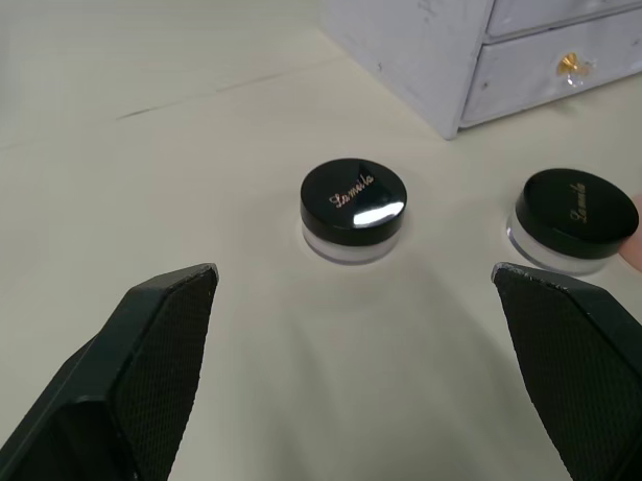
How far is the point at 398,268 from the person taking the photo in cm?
20.1

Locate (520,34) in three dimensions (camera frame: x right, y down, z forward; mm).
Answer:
(111, -115, 229)

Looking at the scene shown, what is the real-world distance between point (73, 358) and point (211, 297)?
0.038 meters

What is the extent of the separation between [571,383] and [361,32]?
31.1 cm

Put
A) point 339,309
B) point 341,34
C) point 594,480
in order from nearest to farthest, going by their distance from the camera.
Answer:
point 594,480 → point 339,309 → point 341,34

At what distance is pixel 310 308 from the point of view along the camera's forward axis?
7.27 inches

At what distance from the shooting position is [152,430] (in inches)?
2.52

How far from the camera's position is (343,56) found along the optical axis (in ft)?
1.161

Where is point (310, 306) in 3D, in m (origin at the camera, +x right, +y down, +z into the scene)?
(-0.005, 0.030, 0.186)

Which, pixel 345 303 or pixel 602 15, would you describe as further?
pixel 602 15

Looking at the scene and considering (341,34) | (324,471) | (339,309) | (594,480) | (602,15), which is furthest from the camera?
(341,34)

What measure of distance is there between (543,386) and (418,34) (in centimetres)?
23.8

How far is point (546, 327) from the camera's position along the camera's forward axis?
0.263 feet

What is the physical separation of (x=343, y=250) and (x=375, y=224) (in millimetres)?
20

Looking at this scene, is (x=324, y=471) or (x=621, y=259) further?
(x=621, y=259)

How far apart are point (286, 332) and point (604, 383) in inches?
5.00

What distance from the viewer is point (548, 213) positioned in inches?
7.63

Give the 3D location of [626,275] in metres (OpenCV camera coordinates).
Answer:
(0.147, 0.017, 0.197)

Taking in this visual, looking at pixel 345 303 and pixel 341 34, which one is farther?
pixel 341 34

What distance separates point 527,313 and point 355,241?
0.110 metres

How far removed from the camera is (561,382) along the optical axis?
7.4cm

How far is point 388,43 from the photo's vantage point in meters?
0.290

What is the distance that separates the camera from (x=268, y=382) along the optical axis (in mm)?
158
